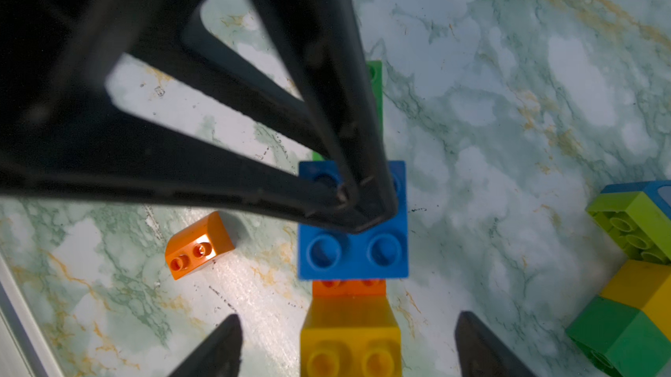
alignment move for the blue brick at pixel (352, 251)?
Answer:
2 millimetres to the right / 40 millimetres up
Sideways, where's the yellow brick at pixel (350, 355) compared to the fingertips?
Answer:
2 millimetres to the right
